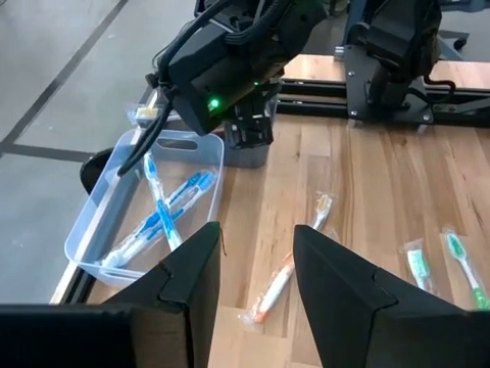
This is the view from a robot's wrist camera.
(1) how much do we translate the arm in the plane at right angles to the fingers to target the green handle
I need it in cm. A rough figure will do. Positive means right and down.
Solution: (26, 18)
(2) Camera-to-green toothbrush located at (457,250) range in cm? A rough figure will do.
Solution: 39
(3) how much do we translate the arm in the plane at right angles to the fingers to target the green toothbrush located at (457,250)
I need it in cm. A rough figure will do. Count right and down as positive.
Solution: (26, 15)
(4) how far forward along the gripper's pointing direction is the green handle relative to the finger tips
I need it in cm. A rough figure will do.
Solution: 19
